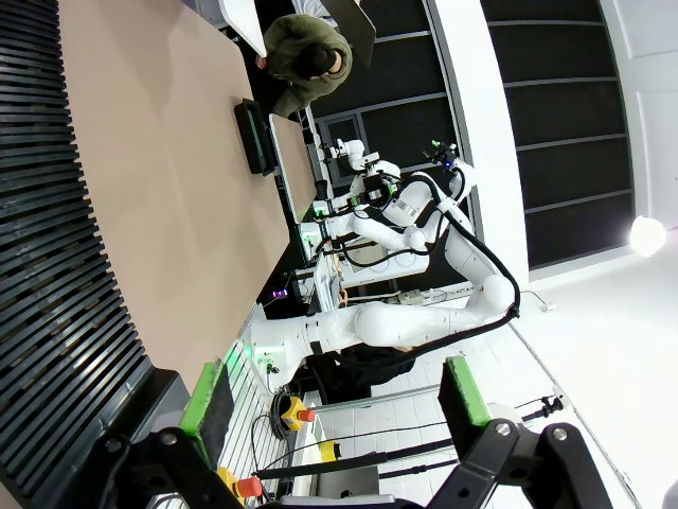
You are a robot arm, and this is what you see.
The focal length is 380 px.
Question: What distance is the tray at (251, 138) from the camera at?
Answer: 82.6 cm.

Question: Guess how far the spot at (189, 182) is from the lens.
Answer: 51.5 cm.

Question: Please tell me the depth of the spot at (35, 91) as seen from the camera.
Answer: 19.8 cm.

